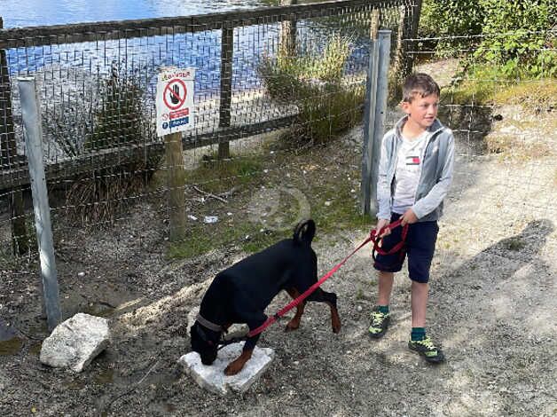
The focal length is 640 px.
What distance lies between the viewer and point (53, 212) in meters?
5.79

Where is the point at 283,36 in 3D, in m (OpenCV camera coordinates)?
(0.05, -1.89, 7.07)

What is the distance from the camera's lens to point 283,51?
23.3 feet

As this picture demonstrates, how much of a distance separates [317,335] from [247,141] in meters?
3.62

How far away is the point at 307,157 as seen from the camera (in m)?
7.13

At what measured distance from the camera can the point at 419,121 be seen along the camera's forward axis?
3822 millimetres

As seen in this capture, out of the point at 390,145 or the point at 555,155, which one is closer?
the point at 390,145

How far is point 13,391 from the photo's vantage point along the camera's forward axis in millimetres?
3758

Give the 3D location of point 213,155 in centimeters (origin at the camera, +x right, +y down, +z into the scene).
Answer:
(-71, -57, 695)

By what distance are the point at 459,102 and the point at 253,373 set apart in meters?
5.06

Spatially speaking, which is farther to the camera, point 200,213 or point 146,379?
point 200,213

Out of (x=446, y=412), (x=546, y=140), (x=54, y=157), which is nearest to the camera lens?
(x=446, y=412)

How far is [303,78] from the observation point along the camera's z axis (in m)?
7.21

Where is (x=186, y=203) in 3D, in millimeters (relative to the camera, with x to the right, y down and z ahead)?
(-889, -47, 6211)

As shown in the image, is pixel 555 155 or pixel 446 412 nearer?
pixel 446 412

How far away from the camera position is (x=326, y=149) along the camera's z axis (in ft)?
23.8

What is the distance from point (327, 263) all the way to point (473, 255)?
46.8 inches

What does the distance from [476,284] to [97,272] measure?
299 cm

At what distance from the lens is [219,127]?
21.3 feet

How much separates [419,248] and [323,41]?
405 cm

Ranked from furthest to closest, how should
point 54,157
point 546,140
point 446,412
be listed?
point 546,140 → point 54,157 → point 446,412

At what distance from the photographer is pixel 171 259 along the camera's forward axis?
212 inches

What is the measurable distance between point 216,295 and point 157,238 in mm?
2324
